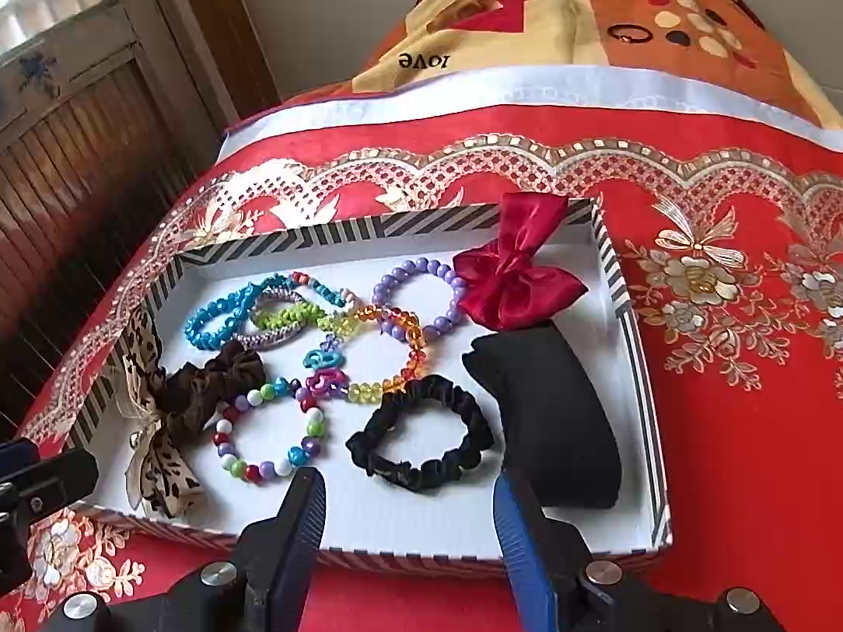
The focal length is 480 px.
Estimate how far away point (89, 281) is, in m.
0.528
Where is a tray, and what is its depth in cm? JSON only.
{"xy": [382, 526], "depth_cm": 21.4}
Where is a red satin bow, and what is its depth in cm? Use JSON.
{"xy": [507, 295], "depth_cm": 25.4}
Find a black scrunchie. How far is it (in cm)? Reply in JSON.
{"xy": [442, 469], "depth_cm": 21.7}
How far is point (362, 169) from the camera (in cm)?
39.8
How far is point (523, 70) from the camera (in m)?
0.366
